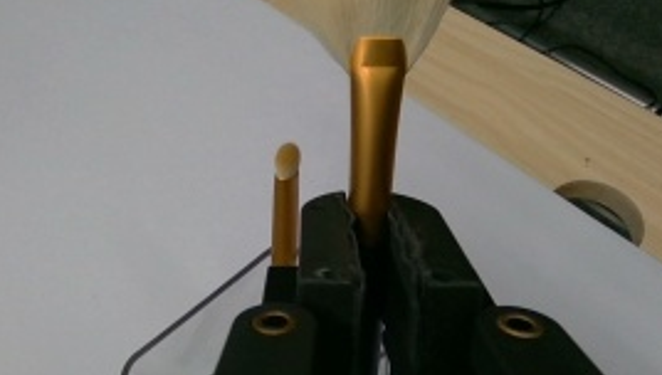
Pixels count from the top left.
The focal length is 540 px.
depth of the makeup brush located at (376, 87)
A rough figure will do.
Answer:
9 cm
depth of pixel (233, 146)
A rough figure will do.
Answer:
31 cm
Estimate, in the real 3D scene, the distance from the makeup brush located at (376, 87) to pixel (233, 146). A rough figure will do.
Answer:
23 cm
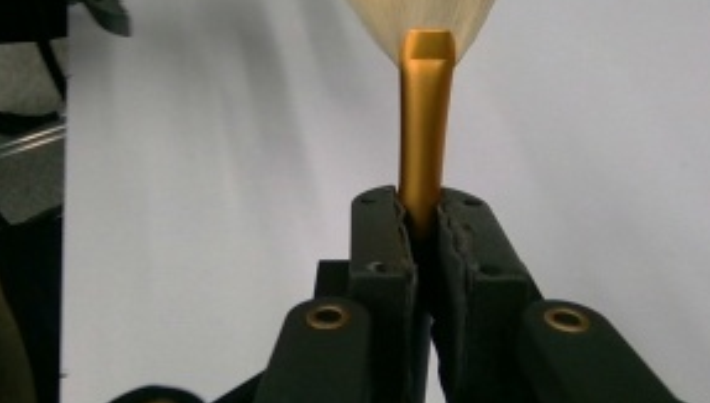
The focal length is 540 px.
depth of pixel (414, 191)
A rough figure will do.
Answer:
10 cm
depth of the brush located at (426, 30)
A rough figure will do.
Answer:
9 cm
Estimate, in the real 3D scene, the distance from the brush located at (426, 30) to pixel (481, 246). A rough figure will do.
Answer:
4 cm
